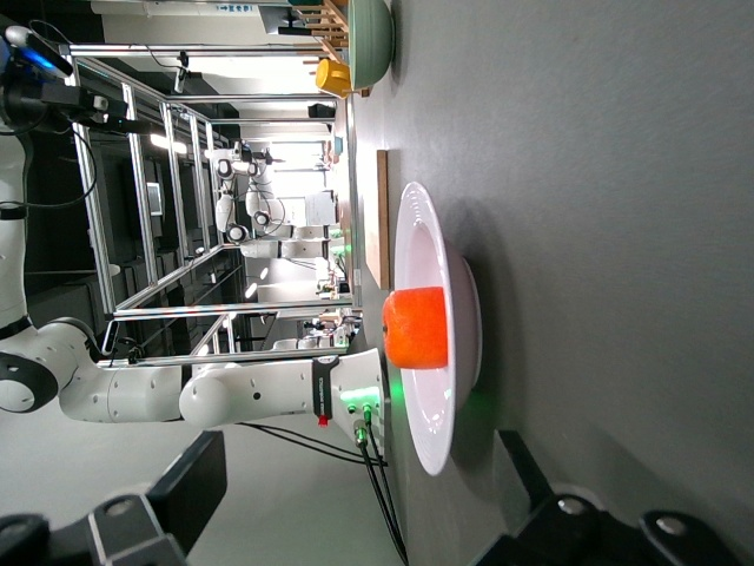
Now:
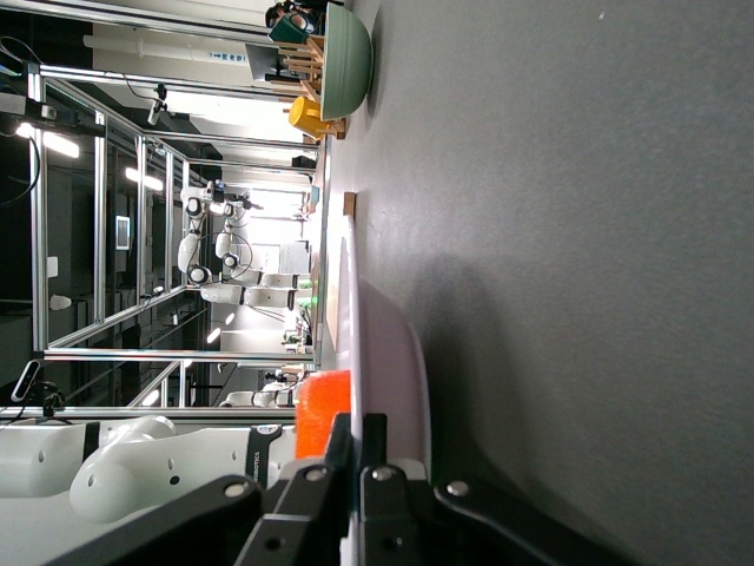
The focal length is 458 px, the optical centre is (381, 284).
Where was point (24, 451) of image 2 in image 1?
[138, 385]
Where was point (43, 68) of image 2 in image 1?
[72, 49]
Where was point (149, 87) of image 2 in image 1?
[171, 56]
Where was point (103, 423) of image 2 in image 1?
[192, 362]
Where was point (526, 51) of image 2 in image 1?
[505, 76]
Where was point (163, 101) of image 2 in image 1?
[186, 68]
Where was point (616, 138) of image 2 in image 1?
[544, 142]
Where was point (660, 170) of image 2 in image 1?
[559, 161]
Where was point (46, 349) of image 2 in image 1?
[115, 311]
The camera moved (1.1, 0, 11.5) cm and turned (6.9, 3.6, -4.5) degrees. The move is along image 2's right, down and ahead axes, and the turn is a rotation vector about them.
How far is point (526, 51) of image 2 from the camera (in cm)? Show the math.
In image 1: (505, 76)
Lens distortion: small
With the camera's turn undone = (505, 76) rotated by (-6.9, -3.6, 4.5) degrees = (483, 150)
Parallax in y = 150 - 51 = 99 px
Pixels from centre = 150 - 284 = -134 px
Depth = (focal length × move down - pixels from centre × move ahead) / parallax = (458 × 0 - (-134) × 11.5) / 99 = (0 - (-1541)) / 99 = 1541 / 99 = 15.6 cm
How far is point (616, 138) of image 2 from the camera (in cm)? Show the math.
In image 1: (544, 142)
Lens distortion: small
With the camera's turn undone = (544, 142) rotated by (-6.9, -3.6, 4.5) degrees = (516, 214)
Parallax in x = 516 - 616 = -100 px
Pixels from centre = 516 - 381 = 135 px
Depth = (focal length × move right - pixels from centre × move ahead) / parallax = (458 × 1.1 - 135 × 11.5) / (-100) = (503.8 - 1552.5) / (-100) = -1048.7 / (-100) = 10.5 cm
